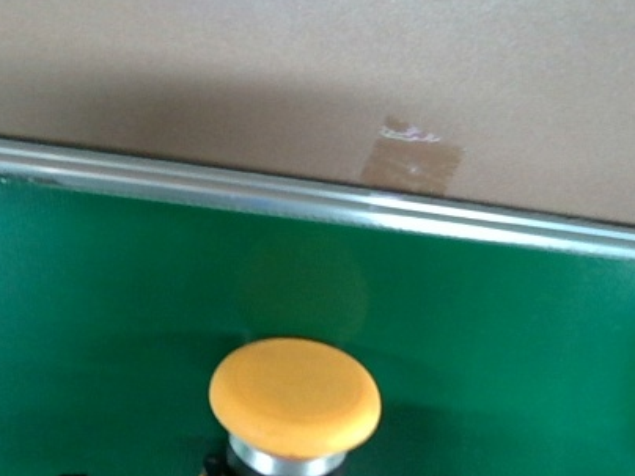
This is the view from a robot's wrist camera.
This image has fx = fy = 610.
The yellow button located at [296, 398]: how wide (cm)? No need to be exact. Spell it out.

Four centimetres.

What's the distance from my viewpoint to the yellow button located at [296, 398] (cm)? No need to be exact. Spell it out.

Fourteen centimetres.

